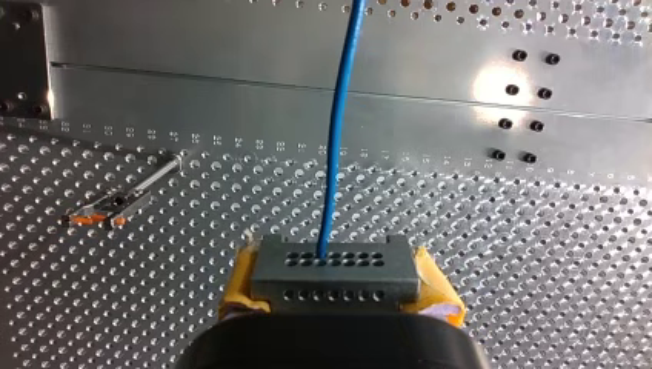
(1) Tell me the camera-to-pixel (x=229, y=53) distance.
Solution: approximately 412 millimeters
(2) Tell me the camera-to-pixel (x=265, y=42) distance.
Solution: approximately 410 millimeters
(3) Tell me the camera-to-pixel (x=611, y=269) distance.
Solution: approximately 480 millimeters
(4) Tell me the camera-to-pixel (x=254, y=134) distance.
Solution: approximately 434 millimeters
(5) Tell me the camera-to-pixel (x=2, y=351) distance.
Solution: approximately 504 millimeters
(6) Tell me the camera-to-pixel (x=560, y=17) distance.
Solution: approximately 405 millimeters
